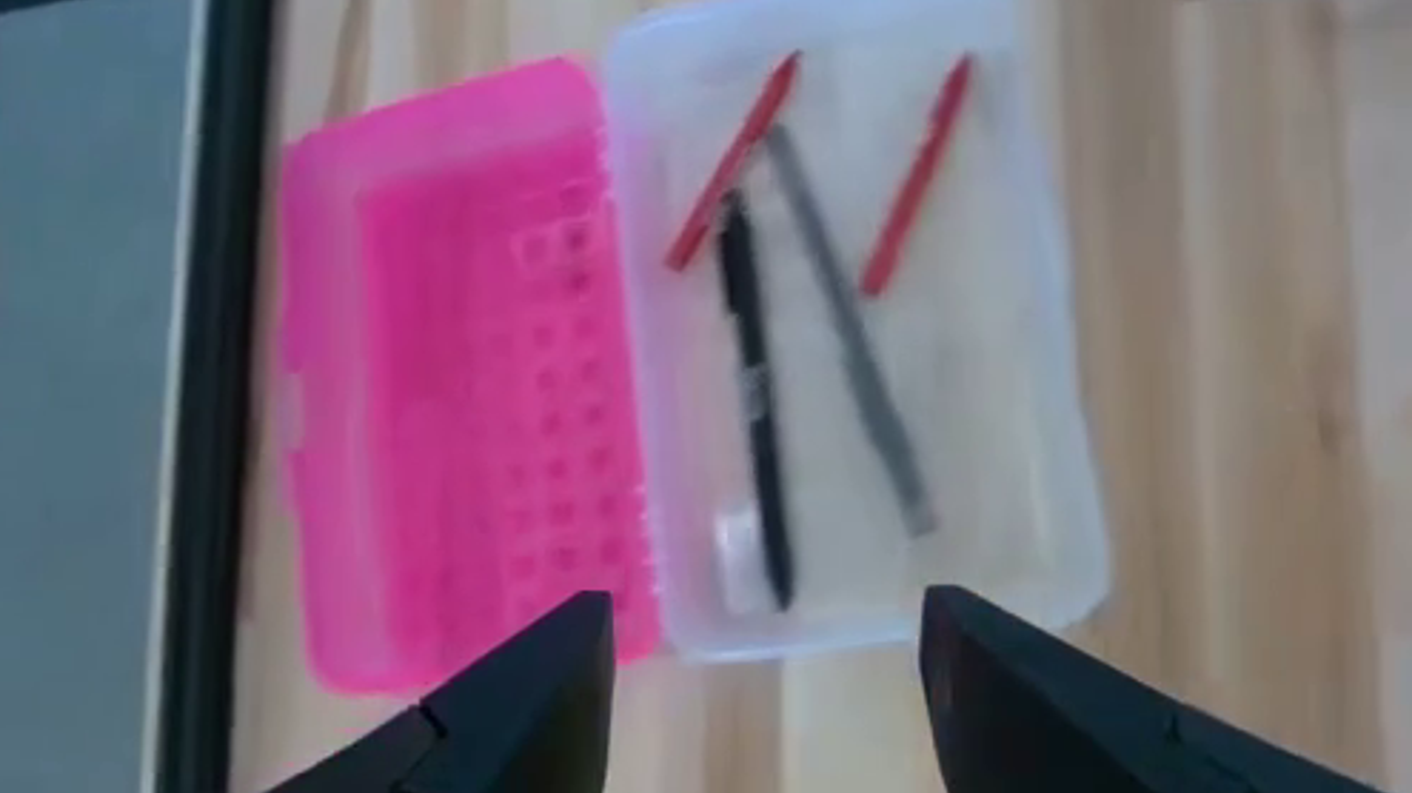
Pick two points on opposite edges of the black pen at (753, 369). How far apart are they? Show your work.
True size ≈ 14.6 cm
Edge pixels: (728, 193), (787, 605)
Apparent size = √((787 - 728)² + (605 - 193)²) = 416 px
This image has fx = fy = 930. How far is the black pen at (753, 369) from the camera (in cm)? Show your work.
Distance from the camera = focal length · true size / apparent size = 930 · 14.6 / 416 = 32.6 cm
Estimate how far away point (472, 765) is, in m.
0.065
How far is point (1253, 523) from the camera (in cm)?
27.7
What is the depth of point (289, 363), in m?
0.349
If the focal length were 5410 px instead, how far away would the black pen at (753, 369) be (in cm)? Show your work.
Distance from the camera = focal length · true size / apparent size = 5410 · 14.6 / 416 = 189.9 cm
